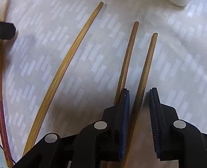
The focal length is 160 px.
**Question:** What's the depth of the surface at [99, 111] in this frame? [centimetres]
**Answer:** Its depth is about 13.7 centimetres.

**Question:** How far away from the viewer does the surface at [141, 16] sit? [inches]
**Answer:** Approximately 5.3 inches.

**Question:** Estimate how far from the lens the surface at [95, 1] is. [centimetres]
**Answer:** Its depth is about 14.9 centimetres.

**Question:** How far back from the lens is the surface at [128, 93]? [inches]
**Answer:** Looks like 5.0 inches.

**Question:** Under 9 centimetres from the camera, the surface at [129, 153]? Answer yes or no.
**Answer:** no

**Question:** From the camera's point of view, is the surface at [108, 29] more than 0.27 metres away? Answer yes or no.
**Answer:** no

